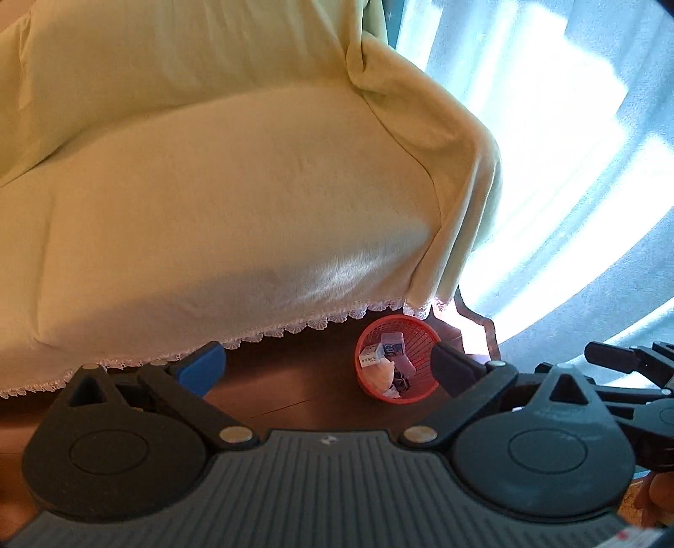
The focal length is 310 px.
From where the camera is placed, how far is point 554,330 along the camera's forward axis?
0.614m

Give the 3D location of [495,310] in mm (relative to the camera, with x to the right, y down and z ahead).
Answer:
(454, 99, 788)

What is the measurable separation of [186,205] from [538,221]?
0.660 metres

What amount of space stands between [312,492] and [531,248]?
0.681 m

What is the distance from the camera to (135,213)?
447mm

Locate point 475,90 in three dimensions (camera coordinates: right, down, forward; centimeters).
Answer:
(30.6, -39.6, 53.8)

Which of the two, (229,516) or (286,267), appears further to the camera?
(286,267)

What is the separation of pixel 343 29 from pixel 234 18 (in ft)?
0.705

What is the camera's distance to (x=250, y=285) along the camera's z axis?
482 millimetres

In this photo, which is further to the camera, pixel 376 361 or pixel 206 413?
pixel 376 361

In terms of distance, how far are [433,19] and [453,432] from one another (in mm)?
656

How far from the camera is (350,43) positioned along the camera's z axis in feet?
1.633

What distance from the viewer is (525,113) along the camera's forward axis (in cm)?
47.7

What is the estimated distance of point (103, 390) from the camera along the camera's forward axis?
0.068 meters

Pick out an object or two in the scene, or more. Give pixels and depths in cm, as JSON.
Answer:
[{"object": "red basket", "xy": [421, 333], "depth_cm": 71.6}, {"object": "dark wooden floor", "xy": [295, 401], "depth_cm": 69.9}, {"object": "pale sofa cover", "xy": [211, 211], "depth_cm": 47.0}]

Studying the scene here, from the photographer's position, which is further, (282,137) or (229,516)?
(282,137)

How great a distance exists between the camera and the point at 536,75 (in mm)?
410

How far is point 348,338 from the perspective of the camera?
0.764 m
